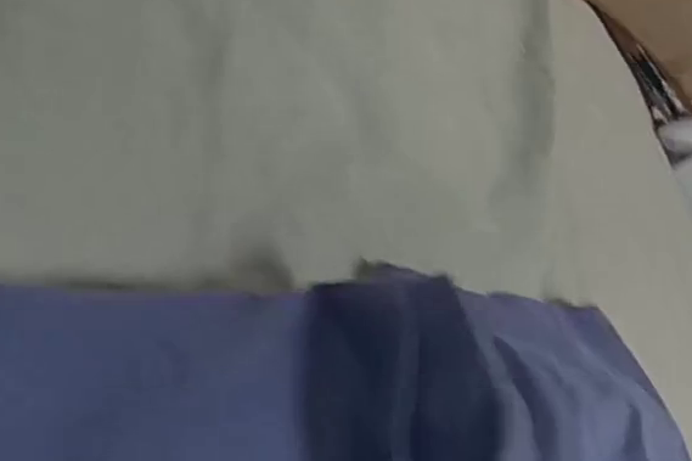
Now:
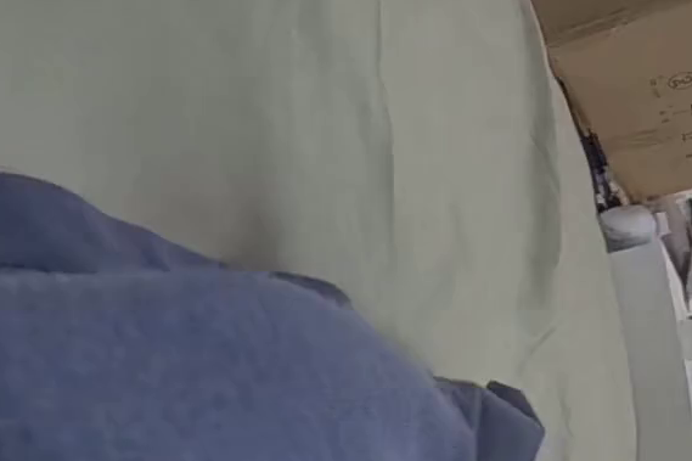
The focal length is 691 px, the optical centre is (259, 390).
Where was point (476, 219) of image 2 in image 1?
[400, 111]
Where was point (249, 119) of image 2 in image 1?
[0, 34]
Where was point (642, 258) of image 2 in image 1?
out of view
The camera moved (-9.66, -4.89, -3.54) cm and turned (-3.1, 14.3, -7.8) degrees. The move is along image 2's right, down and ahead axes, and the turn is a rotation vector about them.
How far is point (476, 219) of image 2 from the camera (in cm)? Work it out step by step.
Same point in image 1: (400, 111)
Lens distortion: too large to triangulate
Depth by eye ≈ 31.6 cm
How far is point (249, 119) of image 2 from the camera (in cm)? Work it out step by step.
Same point in image 1: (0, 34)
Lens distortion: too large to triangulate
Depth by eye ≈ 18.1 cm
